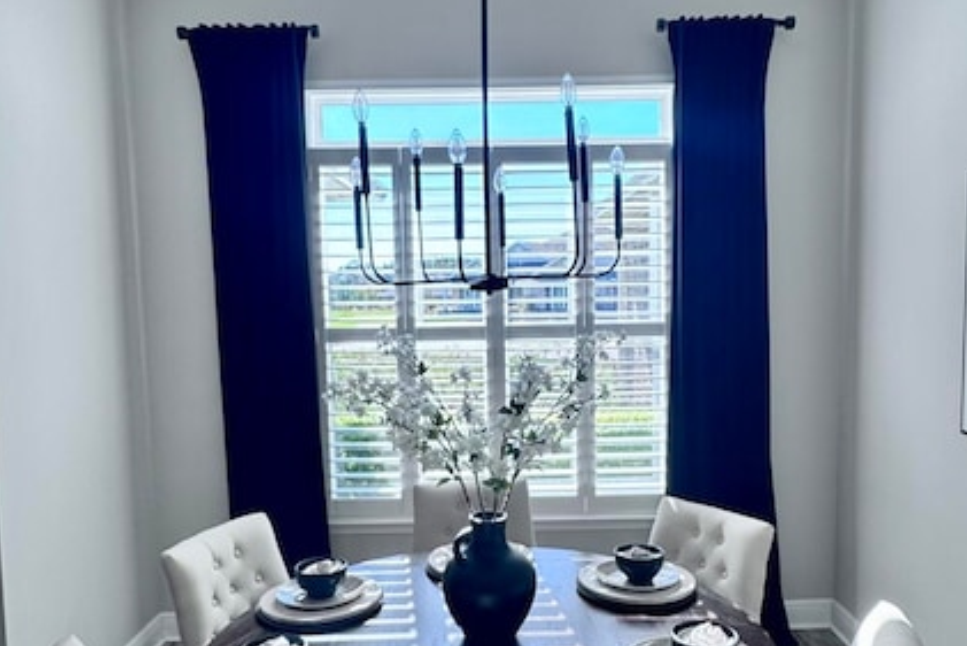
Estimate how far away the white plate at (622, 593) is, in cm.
229.5
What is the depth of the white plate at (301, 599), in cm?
232.0
